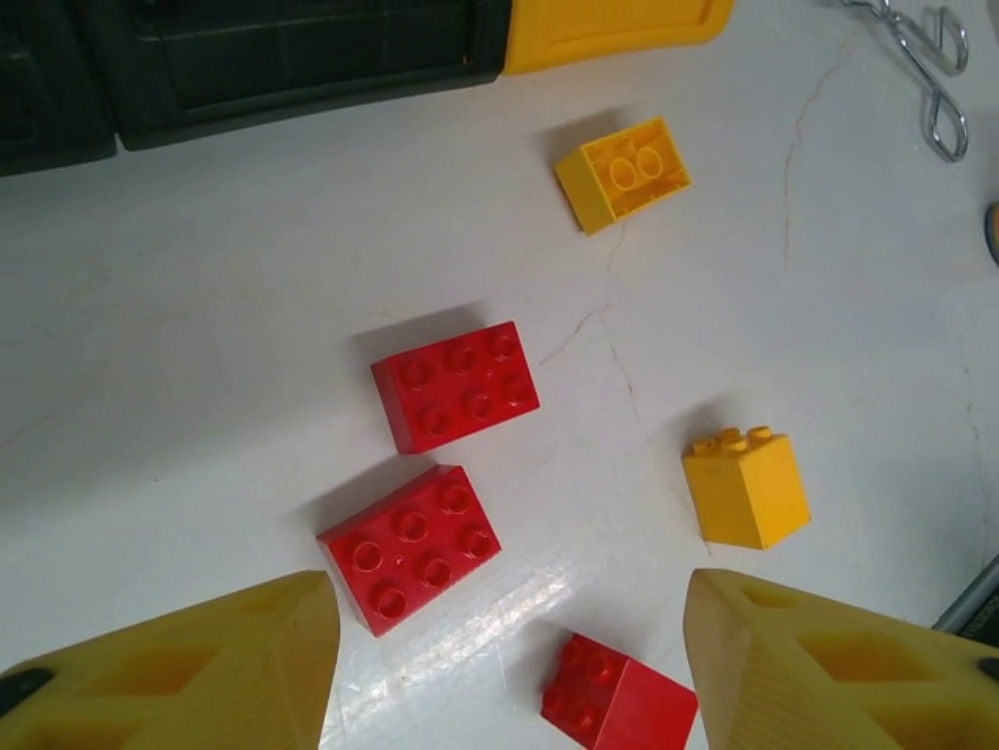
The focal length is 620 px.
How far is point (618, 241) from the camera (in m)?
0.263
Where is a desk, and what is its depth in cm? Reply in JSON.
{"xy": [189, 282], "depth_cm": 18.3}
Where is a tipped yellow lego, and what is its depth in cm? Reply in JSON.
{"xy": [748, 489], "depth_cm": 23.9}
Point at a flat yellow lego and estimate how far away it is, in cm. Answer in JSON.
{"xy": [625, 174], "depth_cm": 24.6}
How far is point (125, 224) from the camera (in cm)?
17.7
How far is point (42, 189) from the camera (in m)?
0.168
